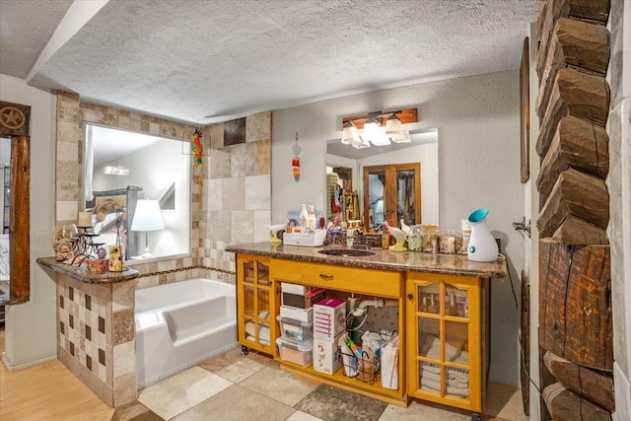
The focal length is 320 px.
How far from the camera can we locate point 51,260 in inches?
95.7

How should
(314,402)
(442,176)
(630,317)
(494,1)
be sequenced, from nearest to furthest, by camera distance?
(630,317) < (494,1) < (314,402) < (442,176)

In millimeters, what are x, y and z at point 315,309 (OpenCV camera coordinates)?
(-3, 652, 2127)

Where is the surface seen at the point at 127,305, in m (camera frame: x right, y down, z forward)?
(-1.13, 0.57, 1.93)

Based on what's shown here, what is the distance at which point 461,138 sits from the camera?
225 cm

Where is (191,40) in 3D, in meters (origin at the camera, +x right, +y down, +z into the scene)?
(-0.69, -0.95, 1.79)

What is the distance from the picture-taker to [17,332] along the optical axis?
2.38 meters

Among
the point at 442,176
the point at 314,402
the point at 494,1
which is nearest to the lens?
the point at 494,1

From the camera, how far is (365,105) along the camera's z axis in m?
2.61

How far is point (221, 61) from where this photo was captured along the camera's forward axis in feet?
6.75

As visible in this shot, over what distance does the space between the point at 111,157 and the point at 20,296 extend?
1.36 meters

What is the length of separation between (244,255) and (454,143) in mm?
1778

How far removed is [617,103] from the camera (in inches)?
21.5

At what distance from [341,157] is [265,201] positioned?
0.93 metres

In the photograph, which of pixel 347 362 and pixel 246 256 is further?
pixel 246 256

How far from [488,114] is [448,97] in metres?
0.30

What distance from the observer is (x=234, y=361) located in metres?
2.46

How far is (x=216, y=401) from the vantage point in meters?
1.96

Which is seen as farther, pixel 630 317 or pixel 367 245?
pixel 367 245

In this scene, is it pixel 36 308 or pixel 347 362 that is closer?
pixel 347 362

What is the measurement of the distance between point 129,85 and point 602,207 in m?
2.83

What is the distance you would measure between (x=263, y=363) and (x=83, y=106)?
2.65 m

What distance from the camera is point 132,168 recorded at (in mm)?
3309
